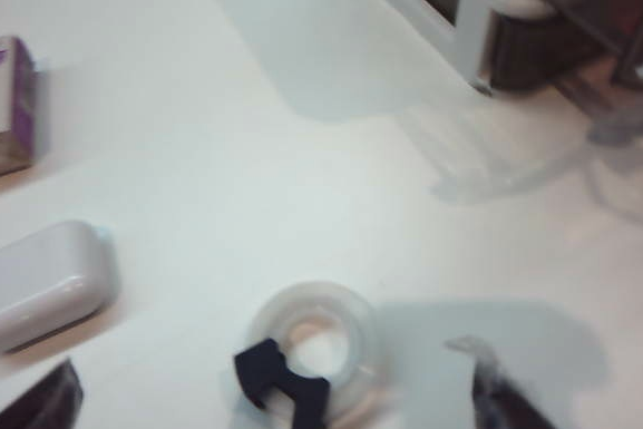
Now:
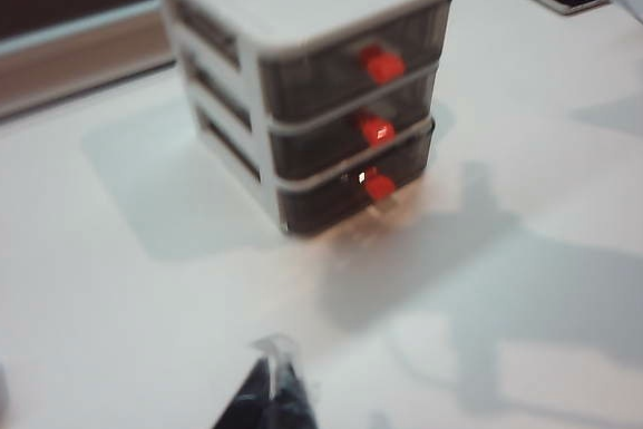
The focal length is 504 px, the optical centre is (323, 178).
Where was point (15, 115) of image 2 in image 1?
out of view
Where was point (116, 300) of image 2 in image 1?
[251, 164]
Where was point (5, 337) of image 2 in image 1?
[114, 199]
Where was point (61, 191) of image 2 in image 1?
[175, 23]
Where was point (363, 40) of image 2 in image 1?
out of view
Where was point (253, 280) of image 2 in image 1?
[438, 152]
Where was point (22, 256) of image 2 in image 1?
[132, 101]
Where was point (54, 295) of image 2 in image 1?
[172, 152]
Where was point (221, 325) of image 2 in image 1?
[396, 211]
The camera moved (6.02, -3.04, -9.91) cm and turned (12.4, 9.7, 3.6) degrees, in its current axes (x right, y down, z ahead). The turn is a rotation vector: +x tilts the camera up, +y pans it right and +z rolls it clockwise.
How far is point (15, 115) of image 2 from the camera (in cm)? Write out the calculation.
In image 1: out of view, so can't triangulate
Depth ≈ 47.2 cm
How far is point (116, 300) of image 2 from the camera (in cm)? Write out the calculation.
In image 1: (251, 164)
Lens distortion: small
Without the rotation = (251, 164) rotated by (-12.4, -9.7, -3.6) degrees = (161, 284)
Parallax in x = 161 − 116 = 45 px
Pixels from centre = 161 − 323 = -162 px
Depth = (focal length × move right − pixels from centre × move ahead) ÷ parallax = (504 × 6.02 − (-162) × (-9.91)) ÷ 45 = (3034.08 − 1605.42) ÷ 45 = 1428.66 ÷ 45 = 31.7 cm
